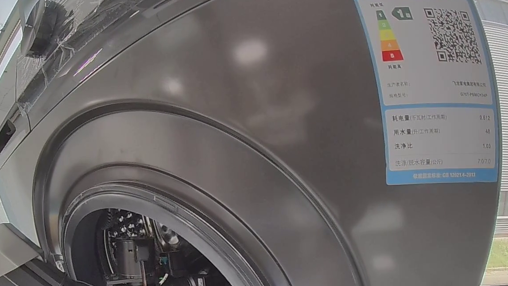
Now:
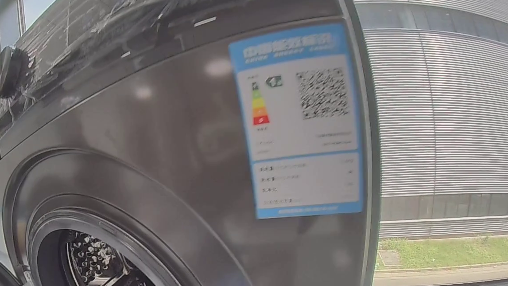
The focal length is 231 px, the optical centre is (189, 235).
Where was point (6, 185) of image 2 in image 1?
[37, 161]
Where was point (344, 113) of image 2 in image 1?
[477, 61]
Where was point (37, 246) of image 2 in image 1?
[72, 231]
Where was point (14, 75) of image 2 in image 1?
[48, 29]
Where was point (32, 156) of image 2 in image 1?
[70, 120]
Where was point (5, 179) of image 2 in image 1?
[36, 154]
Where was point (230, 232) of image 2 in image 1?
[344, 205]
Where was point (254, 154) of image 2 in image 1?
[385, 98]
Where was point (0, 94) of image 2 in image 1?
[31, 51]
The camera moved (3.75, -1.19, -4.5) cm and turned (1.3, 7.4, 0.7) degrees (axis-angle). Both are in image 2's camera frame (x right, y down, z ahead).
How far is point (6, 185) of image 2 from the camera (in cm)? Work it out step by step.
Same point in image 1: (37, 161)
Lens distortion: too large to triangulate
Estimated depth ≈ 26.7 cm
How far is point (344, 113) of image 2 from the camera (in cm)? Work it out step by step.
Same point in image 1: (477, 61)
Lens distortion: too large to triangulate
Estimated depth ≈ 10.1 cm
